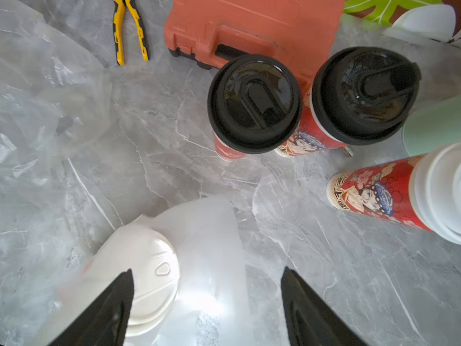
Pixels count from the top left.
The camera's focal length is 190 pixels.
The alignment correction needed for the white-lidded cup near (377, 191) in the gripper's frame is 0.21 m right and 0.04 m down.
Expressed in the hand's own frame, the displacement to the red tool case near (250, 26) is 0.07 m right, 0.14 m up and 0.31 m forward.
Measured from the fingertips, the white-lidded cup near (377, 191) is 0.25 m away.
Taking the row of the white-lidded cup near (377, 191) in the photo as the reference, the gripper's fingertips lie below it.
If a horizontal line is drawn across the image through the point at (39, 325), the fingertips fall above it.
